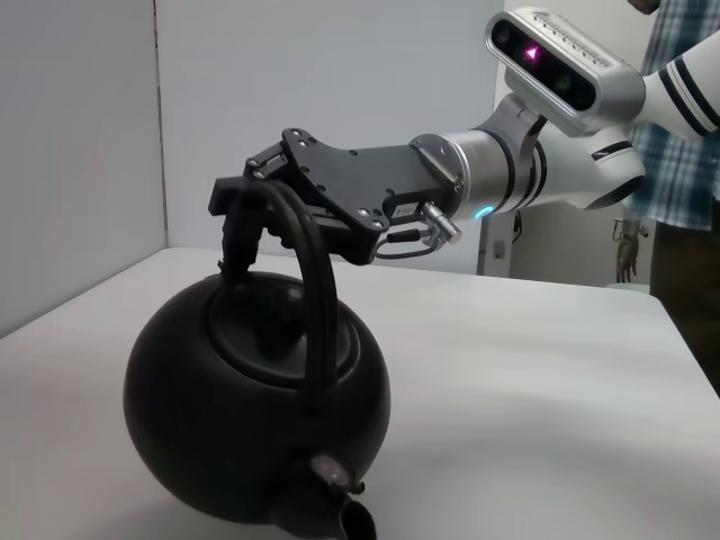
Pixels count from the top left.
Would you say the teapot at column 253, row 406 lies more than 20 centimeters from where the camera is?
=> Yes.
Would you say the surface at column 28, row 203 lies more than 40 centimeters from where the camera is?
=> Yes.
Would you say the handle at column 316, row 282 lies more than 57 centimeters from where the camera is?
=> No.
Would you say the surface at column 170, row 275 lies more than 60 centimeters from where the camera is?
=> Yes.
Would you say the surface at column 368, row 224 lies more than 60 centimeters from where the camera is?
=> No.
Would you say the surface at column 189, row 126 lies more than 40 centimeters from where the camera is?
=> Yes.
